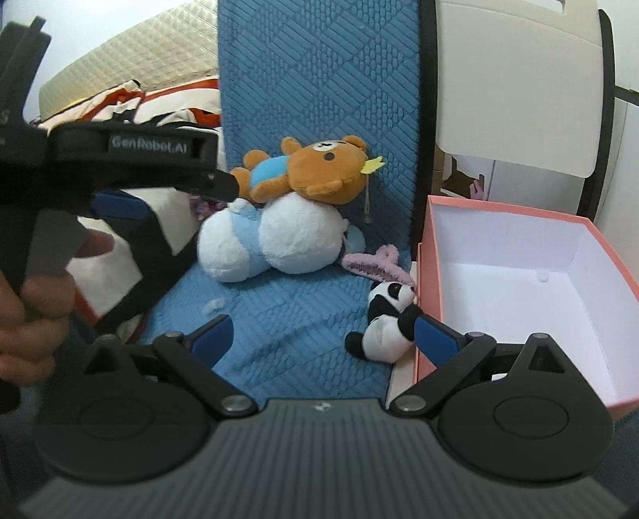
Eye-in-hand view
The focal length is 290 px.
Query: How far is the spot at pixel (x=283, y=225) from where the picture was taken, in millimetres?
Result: 363mm.
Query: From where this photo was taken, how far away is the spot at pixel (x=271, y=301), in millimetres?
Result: 382mm.
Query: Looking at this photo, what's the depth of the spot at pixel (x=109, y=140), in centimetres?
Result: 10.7cm.
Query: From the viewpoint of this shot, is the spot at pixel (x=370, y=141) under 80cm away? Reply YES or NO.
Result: YES.
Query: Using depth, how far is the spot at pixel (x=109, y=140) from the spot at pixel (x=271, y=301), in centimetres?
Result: 30.6cm.
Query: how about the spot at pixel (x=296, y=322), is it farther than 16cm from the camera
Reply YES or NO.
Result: YES.
